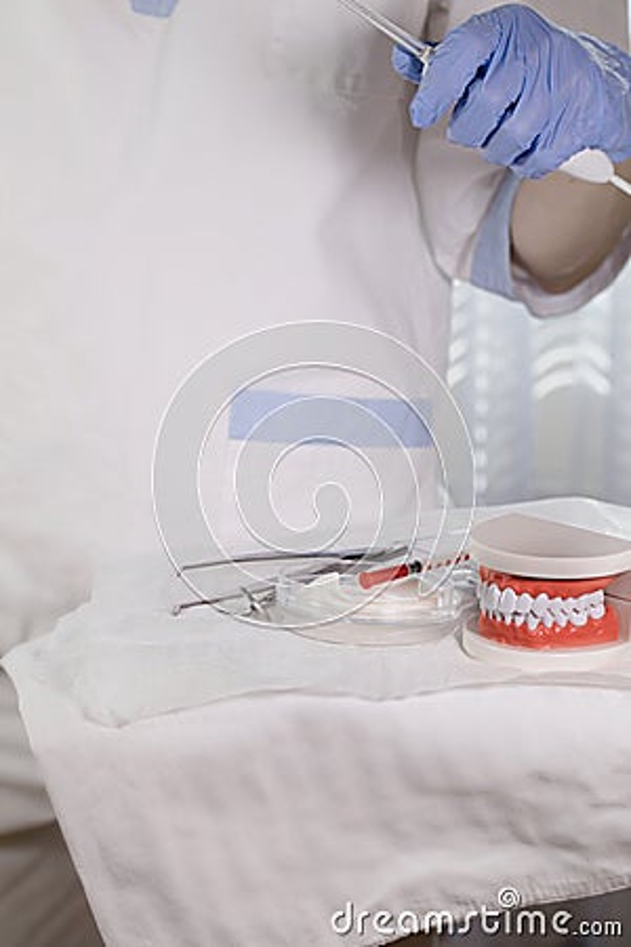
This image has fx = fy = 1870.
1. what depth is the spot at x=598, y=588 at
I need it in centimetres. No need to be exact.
Roughly 87 centimetres from the viewpoint.
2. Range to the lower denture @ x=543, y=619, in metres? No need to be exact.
The lower denture @ x=543, y=619 sits about 0.86 metres away.
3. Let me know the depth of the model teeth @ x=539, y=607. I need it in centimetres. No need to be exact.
Approximately 86 centimetres.
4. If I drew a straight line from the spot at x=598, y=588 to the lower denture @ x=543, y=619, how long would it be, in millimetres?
~32 millimetres
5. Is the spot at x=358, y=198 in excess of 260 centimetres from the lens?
nope
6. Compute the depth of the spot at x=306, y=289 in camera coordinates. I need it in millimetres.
It's roughly 1183 millimetres from the lens.
